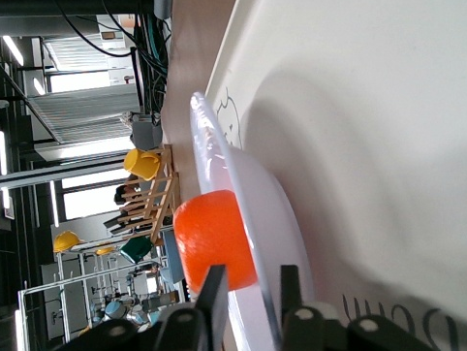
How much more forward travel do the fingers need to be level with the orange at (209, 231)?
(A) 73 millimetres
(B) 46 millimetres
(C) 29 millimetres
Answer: (B)
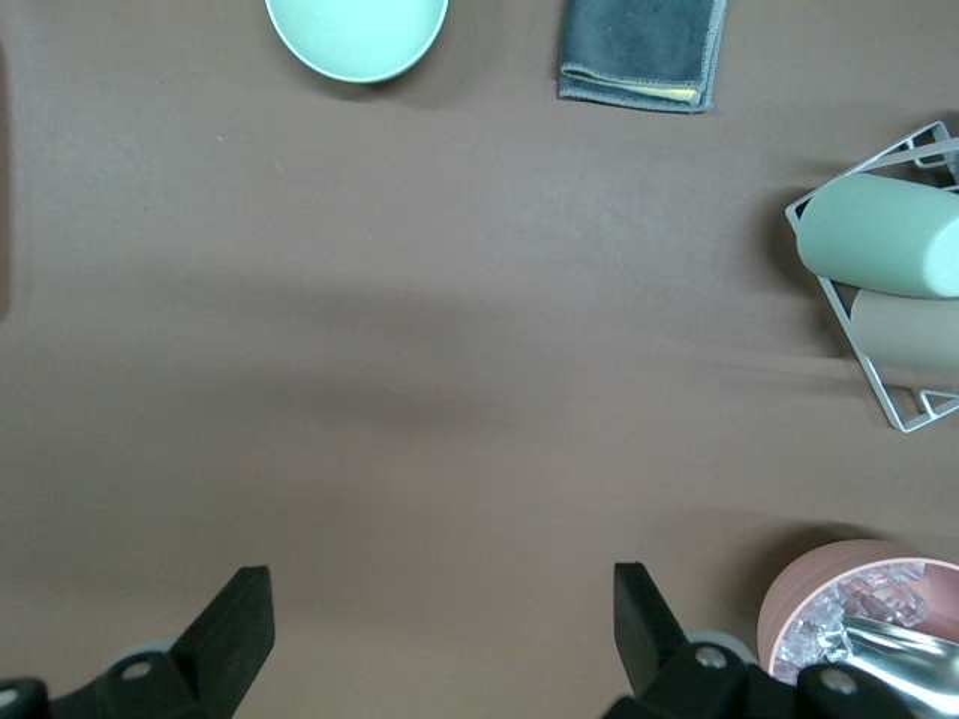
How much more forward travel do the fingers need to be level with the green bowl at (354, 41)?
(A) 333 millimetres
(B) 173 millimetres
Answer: (A)
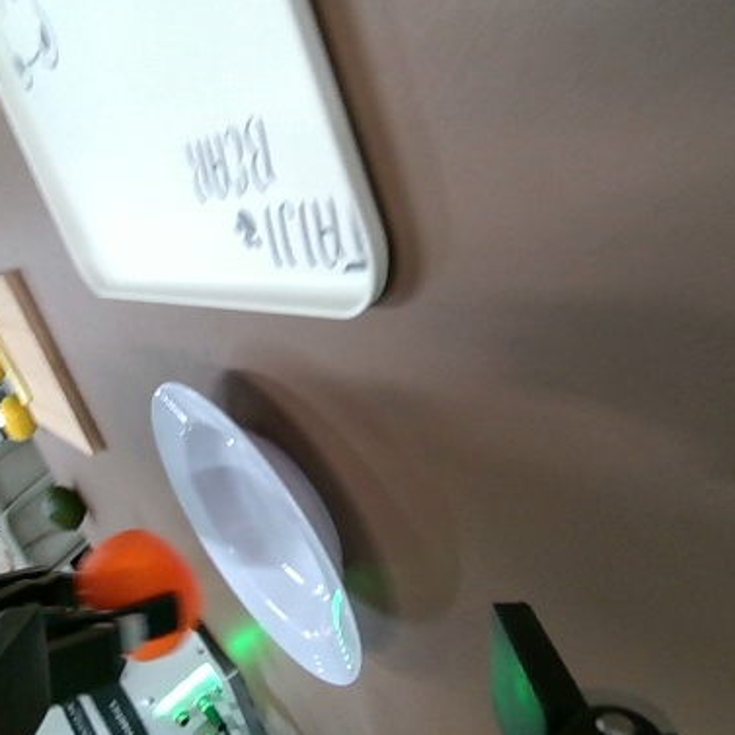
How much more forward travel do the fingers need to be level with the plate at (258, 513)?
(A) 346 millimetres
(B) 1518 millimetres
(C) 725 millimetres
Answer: (A)
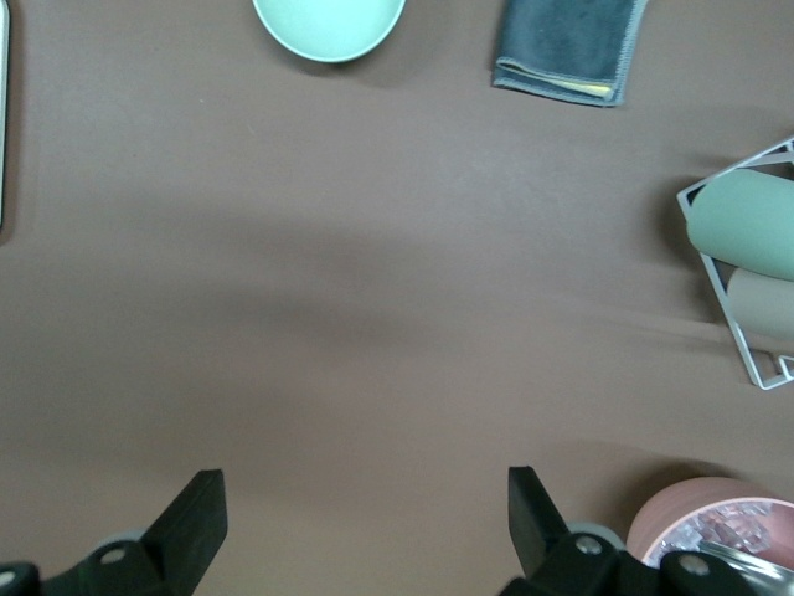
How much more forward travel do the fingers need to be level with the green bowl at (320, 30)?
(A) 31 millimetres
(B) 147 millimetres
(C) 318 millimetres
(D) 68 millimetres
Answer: (C)
